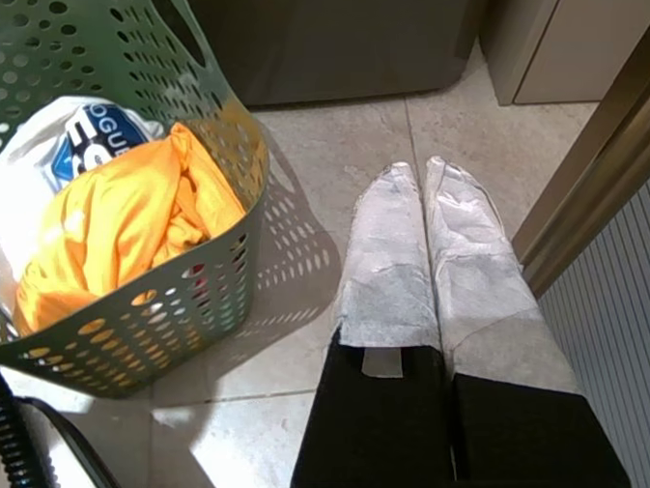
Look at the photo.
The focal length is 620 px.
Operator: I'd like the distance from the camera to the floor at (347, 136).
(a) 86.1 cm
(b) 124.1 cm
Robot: (a)
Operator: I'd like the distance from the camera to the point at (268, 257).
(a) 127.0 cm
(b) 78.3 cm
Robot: (b)
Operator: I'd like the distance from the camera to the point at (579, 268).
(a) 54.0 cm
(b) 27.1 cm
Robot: (a)
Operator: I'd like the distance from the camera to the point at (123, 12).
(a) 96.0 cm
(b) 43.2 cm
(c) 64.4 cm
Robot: (c)
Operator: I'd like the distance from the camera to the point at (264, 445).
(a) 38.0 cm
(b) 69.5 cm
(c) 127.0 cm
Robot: (b)
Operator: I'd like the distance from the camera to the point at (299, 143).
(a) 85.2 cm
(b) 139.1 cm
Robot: (a)
